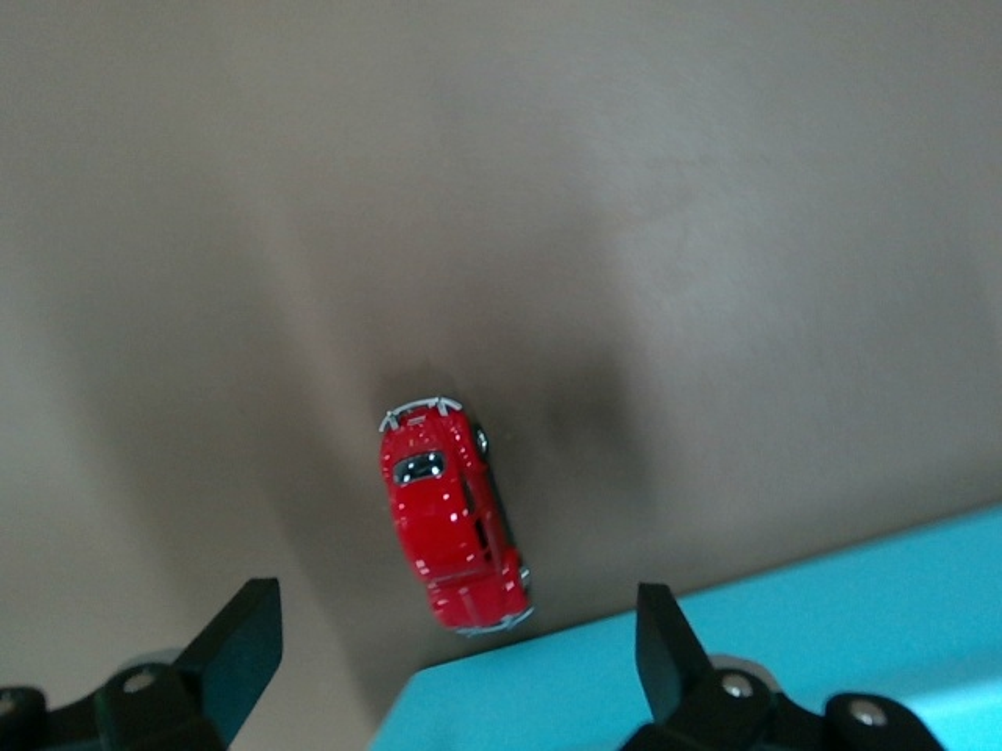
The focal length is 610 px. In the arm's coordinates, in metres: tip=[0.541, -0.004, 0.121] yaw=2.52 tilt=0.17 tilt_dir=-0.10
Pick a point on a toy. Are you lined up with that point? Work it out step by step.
Toy: pixel (450, 523)
Going straight down, the gripper lands at: (516, 456)
Error right in the image ~ -0.022 m
Error up in the image ~ -0.014 m
Image right, in the arm's axes = (cos(yaw), sin(yaw)) = (cos(2.52), sin(2.52)) = (-0.813, 0.582)
Image up, in the arm's axes = (-sin(yaw), cos(yaw)) = (-0.582, -0.813)
Move = error right * image right + error up * image up = -0.022 * (-0.813, 0.582) + (-0.014) * (-0.582, -0.813) = (0.026, -0.001) m
New position = tip + move = (0.541, -0.004) + (0.026, -0.001) = (0.567, -0.005) m
Distance to move = sqrt(0.026**2 + (-0.001)**2) = 0.026 m
Lined up (within 0.02 m)? 0.026 >= 0.02, so no
